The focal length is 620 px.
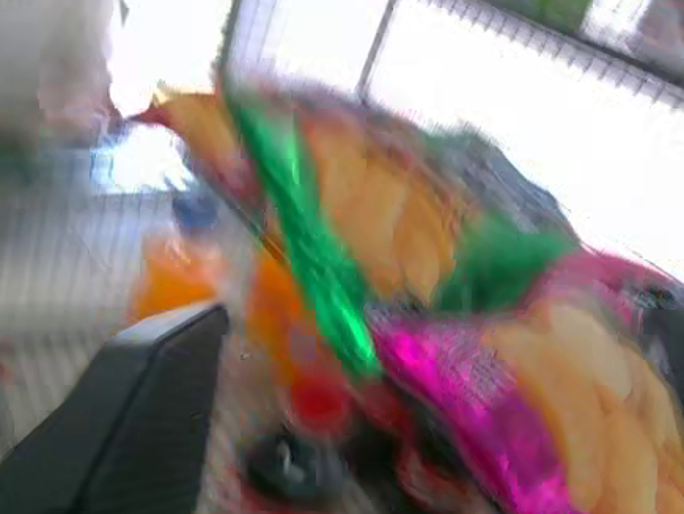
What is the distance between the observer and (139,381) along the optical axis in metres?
0.07

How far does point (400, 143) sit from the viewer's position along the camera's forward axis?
0.27 m

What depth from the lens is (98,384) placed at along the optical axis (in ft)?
0.23

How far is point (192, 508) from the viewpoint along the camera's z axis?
85 millimetres

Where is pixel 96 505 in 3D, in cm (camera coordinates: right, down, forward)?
(-2.3, 2.4, 6.0)

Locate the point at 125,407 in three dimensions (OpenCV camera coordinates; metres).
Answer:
(-0.023, 0.016, 0.067)

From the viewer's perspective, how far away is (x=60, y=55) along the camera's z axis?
979 millimetres

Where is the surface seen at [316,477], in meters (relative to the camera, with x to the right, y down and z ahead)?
(-0.012, 0.108, 0.303)

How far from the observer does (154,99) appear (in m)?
0.34

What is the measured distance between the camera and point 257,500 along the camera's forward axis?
0.31 meters

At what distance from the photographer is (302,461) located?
307 millimetres

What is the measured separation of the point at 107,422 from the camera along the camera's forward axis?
0.07m
